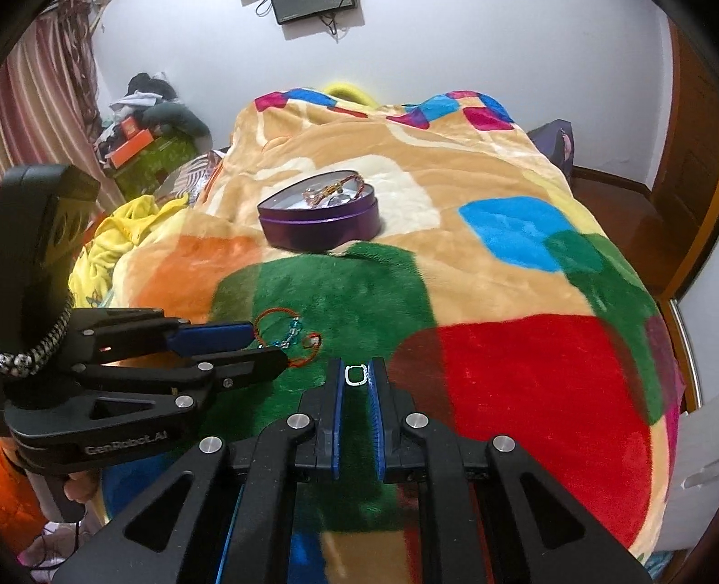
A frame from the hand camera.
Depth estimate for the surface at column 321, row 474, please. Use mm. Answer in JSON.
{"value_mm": 62}
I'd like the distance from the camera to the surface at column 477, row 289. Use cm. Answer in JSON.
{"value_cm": 14.9}
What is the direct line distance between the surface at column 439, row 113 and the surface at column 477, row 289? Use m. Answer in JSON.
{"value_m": 0.659}
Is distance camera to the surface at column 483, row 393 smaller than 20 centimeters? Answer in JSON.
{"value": true}
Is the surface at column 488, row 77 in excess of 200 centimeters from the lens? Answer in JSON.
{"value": false}
